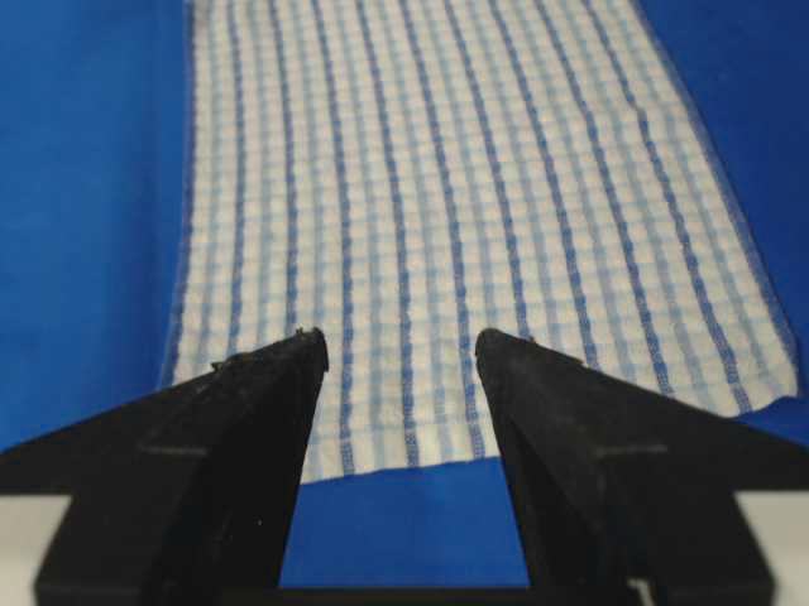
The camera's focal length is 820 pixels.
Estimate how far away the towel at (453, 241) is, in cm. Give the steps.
Real size ≈ 27.6 cm
Edge pixels: (182, 241), (751, 241)
Apparent size = 751 - 182 = 569 px
Distance = focal length × real size / apparent size = 820 × 27.6 / 569 = 39.8 cm
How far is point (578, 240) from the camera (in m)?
0.39
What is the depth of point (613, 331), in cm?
36.2
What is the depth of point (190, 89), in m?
0.49
